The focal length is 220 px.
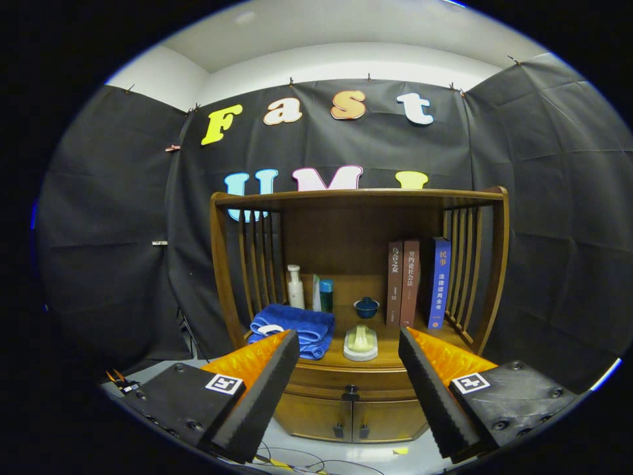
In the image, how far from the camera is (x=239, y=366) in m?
0.089

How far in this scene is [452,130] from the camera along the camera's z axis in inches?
35.63

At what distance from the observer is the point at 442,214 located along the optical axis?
59.4cm

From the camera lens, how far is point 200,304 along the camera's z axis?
3.897ft

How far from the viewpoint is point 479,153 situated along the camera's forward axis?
84.7 cm

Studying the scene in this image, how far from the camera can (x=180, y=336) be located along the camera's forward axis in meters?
1.102

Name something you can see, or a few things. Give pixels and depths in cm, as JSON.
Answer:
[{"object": "countertop", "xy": [388, 353], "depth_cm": 38.3}, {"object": "white pump bottle", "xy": [295, 286], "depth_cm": 60.0}, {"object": "small blue bowl", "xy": [366, 307], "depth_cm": 57.1}, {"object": "folded blue towel", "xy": [294, 322], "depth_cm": 46.7}, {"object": "teal bottle", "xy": [324, 294], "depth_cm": 58.0}, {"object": "drawer", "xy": [348, 378], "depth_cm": 33.3}]

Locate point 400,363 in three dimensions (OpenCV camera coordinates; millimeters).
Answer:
(158, 292, 338)

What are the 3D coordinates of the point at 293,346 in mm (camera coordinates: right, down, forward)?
(-19, 83, 127)

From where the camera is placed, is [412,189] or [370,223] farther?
[370,223]

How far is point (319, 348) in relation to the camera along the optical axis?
0.393 meters

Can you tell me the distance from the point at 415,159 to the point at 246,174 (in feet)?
2.904

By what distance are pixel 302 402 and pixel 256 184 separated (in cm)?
108.2

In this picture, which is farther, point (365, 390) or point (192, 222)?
point (192, 222)

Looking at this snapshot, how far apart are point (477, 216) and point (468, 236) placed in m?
0.066

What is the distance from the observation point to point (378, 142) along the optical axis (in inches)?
38.84

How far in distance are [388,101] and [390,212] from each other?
94.3 cm

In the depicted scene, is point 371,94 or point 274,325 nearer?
point 274,325
